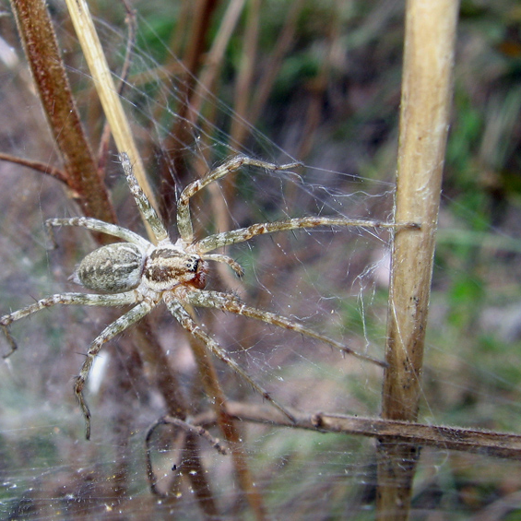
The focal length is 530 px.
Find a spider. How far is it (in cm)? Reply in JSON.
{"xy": [170, 275], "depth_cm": 5.8}
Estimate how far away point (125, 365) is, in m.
0.065
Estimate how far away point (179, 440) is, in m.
0.053
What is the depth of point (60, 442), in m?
0.060
